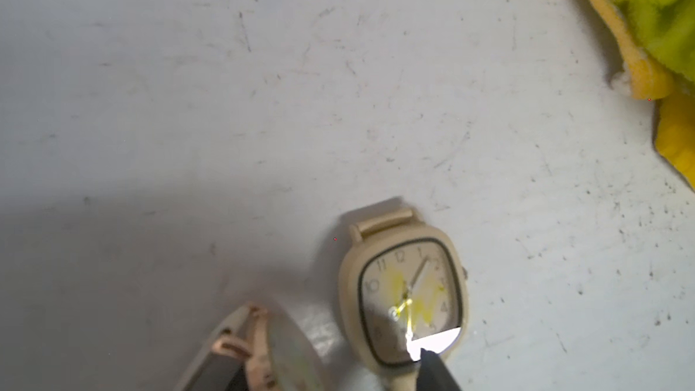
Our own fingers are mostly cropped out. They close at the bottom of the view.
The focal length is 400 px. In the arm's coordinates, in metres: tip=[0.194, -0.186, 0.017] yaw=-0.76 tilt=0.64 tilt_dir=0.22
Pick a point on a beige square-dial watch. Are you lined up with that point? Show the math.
Beige square-dial watch: pixel (406, 302)
Spot straight below the gripper: (327, 355)
Offset right in the image ≈ 0.017 m
Offset up in the image ≈ 0.014 m
Image right, in the arm's axes = (cos(yaw), sin(yaw)) = (cos(-0.76), sin(-0.76)) = (0.725, -0.689)
Image up, in the arm's axes = (-sin(yaw), cos(yaw)) = (0.689, 0.725)
Move = offset right · image right + offset up · image up = 0.017 · (0.725, -0.689) + 0.014 · (0.689, 0.725) = (0.022, -0.002) m
Target = tip + move = (0.194, -0.186) + (0.022, -0.002) = (0.216, -0.188) m
Distance to move = √(0.022² + (-0.002)²) = 0.022 m
Lined up (within 0.02 m)? 0.022 ≥ 0.02, so no
